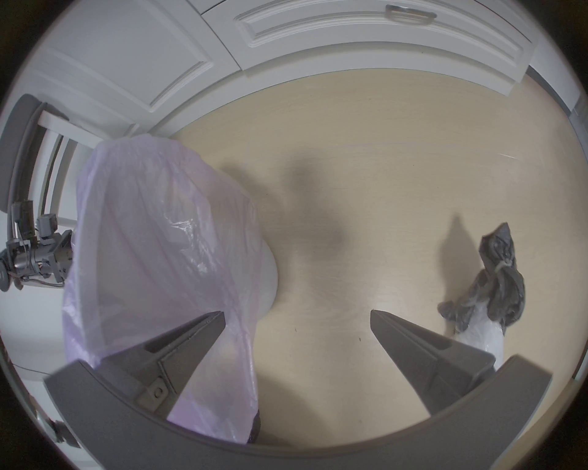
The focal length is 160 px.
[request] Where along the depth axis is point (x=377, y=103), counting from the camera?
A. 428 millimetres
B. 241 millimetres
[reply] B
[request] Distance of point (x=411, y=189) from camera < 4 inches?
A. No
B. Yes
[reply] A
